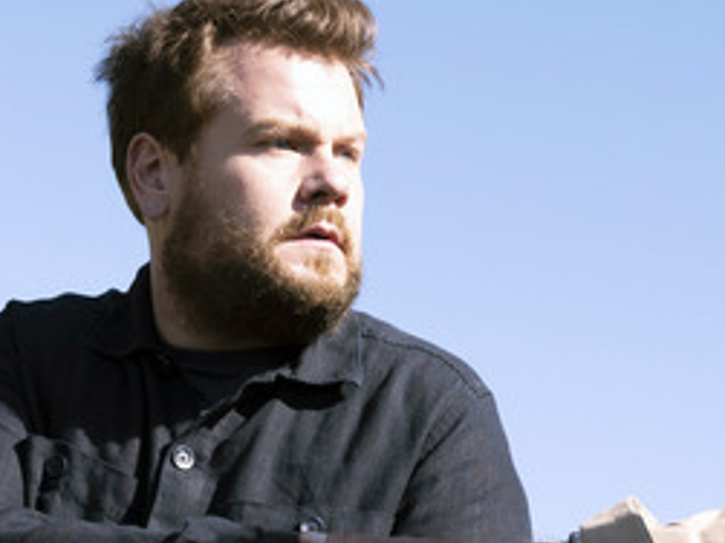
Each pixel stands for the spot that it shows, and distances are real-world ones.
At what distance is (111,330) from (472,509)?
2.45 ft

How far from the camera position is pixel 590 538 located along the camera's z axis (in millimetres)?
3506

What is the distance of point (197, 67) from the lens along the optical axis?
4.05 metres

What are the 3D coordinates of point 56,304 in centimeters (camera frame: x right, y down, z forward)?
(-57, 6, 407)

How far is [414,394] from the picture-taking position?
3.80 metres

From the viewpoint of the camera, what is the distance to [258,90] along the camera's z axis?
399 centimetres

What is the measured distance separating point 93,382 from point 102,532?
1.59 ft

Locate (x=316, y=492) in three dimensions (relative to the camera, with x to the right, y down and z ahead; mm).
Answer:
(-80, 385, 3705)

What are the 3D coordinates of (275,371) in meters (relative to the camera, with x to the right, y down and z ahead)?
(-0.15, 0.18, 3.79)

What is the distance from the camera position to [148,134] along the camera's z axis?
4.16 m

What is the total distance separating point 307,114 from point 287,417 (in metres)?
0.59

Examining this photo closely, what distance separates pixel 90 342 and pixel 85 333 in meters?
0.04

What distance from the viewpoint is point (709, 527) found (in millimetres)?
3474

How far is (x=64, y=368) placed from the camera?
387cm

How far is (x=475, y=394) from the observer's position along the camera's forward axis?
12.7ft

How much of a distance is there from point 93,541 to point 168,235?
0.77 m

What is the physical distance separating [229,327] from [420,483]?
46 centimetres

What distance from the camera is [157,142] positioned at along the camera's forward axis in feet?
13.6
